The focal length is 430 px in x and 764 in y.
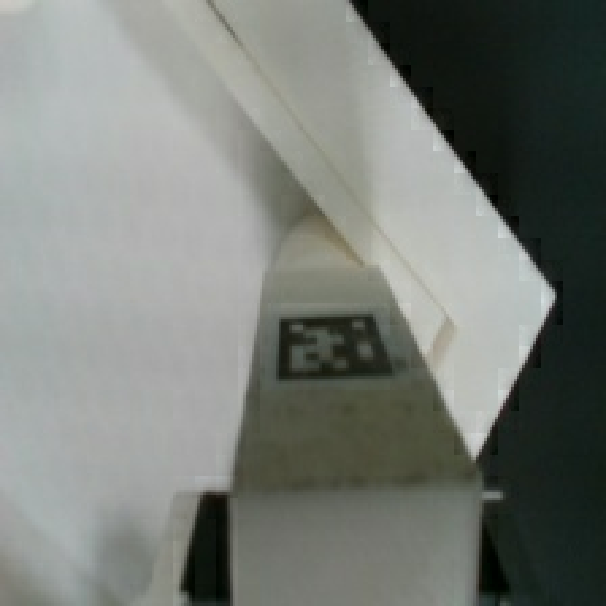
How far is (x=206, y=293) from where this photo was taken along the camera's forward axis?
0.141 m

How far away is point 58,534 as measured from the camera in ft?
0.518

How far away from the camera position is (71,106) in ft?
0.428

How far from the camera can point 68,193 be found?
135 millimetres

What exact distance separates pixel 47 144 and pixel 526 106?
5.87 inches

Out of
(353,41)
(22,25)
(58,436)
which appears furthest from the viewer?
(58,436)

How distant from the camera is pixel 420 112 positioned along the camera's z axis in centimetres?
10.8

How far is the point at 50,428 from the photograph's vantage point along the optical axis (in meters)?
0.150

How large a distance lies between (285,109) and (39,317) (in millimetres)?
96

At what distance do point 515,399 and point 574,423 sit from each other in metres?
0.023

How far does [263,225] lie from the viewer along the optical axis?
5.38 inches

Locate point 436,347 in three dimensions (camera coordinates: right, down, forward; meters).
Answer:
(0.036, 0.008, 0.119)

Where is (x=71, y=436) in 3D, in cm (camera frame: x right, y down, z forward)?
(-8.3, 2.7, 15.0)

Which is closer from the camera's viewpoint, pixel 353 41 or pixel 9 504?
pixel 353 41

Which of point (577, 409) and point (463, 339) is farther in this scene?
point (577, 409)

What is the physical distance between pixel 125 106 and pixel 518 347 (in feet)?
0.398

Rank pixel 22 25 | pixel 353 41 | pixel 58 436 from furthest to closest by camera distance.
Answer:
1. pixel 58 436
2. pixel 22 25
3. pixel 353 41

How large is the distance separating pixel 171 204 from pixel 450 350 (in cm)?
8.8

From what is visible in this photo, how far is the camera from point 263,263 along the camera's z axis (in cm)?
13.9

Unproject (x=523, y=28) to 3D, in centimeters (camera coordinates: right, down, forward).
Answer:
(6.6, -4.6, 13.1)

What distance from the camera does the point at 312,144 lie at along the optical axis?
4.29 inches

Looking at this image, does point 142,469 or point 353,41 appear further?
point 142,469

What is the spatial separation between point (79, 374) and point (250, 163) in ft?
0.237
